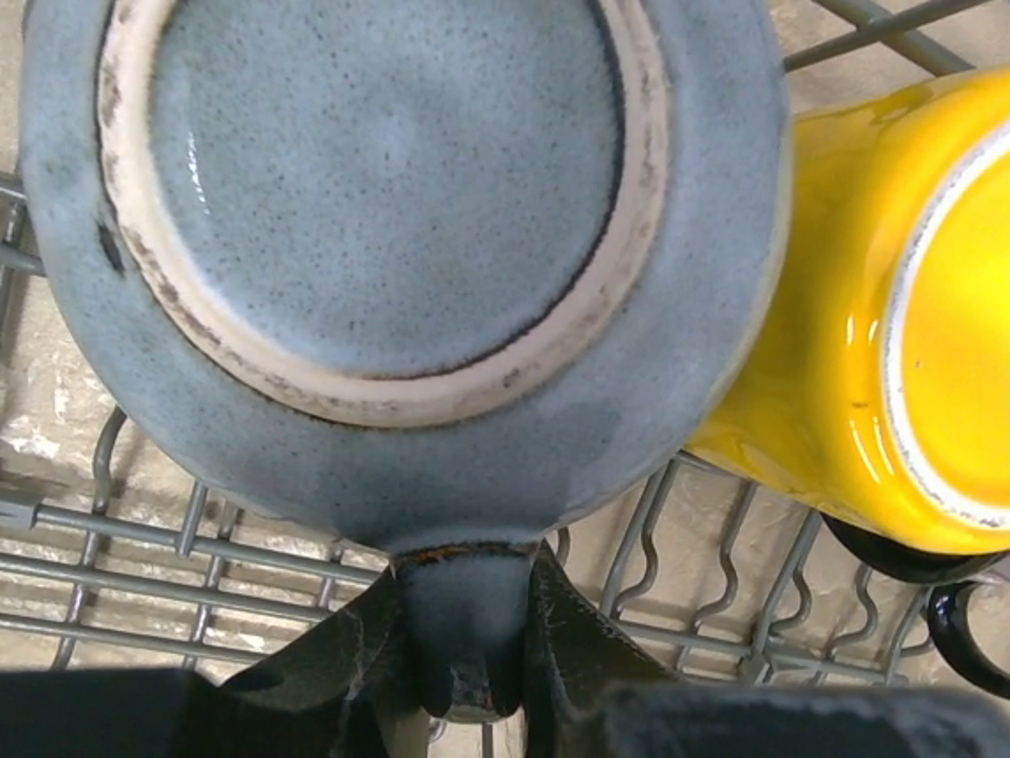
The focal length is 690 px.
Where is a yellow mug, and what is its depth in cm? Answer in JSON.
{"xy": [934, 301], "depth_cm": 10.3}
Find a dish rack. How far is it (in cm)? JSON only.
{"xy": [52, 548], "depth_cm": 16.8}
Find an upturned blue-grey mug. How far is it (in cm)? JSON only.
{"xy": [387, 177], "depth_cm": 7.7}
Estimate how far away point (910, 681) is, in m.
0.26
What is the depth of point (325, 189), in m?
0.08
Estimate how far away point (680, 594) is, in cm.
21.9
